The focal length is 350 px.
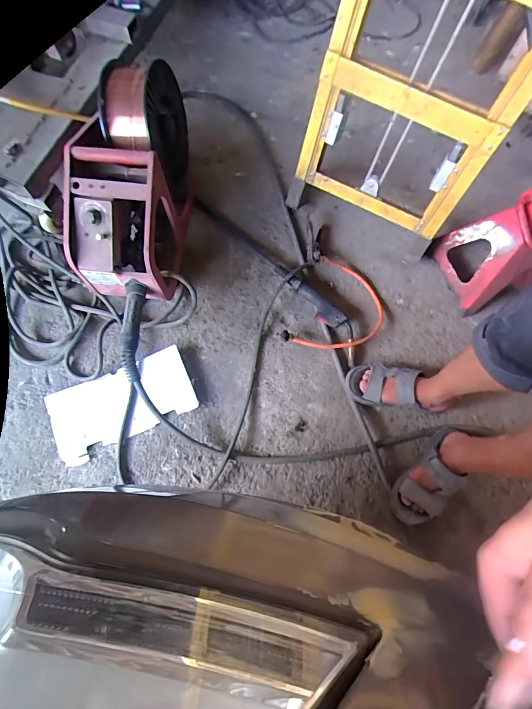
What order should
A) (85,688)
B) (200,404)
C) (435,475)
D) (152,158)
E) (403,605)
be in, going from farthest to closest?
(200,404) → (435,475) → (152,158) → (403,605) → (85,688)

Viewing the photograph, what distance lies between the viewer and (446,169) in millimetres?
801

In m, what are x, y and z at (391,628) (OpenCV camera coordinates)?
(0.081, 0.178, 0.229)

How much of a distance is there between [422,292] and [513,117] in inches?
16.70

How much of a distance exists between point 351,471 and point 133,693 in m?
0.748

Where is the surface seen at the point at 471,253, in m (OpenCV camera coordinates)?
(0.621, -0.305, 1.067)

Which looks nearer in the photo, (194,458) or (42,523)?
(42,523)

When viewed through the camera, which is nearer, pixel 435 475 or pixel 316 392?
pixel 435 475

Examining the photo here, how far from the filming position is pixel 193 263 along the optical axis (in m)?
1.016

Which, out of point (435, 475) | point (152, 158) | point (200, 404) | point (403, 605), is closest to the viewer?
point (403, 605)

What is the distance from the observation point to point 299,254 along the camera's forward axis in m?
1.024

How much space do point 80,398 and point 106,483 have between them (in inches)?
8.62

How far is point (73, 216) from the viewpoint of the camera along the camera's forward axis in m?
0.744

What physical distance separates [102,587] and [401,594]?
202mm

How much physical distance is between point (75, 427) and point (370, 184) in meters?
0.961

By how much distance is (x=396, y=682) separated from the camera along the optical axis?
0.192m

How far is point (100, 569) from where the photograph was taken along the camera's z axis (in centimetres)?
22.4

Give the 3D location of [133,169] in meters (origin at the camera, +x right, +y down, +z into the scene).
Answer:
(-0.287, -0.399, 0.763)

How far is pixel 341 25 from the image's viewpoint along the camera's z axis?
667 mm

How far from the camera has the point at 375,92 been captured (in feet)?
2.429

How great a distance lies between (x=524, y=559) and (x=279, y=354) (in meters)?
0.795

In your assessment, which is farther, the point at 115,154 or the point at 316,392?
the point at 316,392

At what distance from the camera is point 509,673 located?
13.8 cm
